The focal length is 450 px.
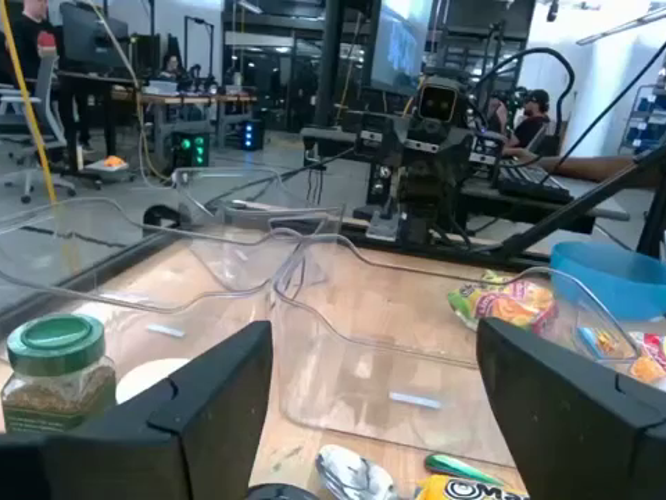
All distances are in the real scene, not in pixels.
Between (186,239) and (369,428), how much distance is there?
0.45 metres

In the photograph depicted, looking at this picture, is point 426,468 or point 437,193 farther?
point 437,193

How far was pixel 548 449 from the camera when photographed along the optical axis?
78 millimetres

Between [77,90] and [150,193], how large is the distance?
108.1cm

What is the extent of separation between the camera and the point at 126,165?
434.9 centimetres

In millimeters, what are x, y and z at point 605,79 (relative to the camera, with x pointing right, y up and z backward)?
(2219, 1383, -3652)

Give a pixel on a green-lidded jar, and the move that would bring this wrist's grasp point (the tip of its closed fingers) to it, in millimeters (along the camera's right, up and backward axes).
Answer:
(57, 375), offset (-150, -44, -117)

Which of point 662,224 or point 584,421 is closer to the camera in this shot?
point 584,421

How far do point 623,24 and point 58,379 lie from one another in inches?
175.34

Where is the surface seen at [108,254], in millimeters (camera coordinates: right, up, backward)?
(-283, -6, -563)

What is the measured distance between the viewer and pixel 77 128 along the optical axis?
4.09 metres

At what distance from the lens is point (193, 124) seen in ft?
16.29

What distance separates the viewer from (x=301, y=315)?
1.664 feet

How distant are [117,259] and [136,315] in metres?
0.13

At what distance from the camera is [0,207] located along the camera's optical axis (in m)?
3.33

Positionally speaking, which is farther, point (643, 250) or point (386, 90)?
point (386, 90)

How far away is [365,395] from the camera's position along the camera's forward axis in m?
0.38

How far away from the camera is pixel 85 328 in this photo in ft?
0.80

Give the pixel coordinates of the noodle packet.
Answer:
(472, 488)
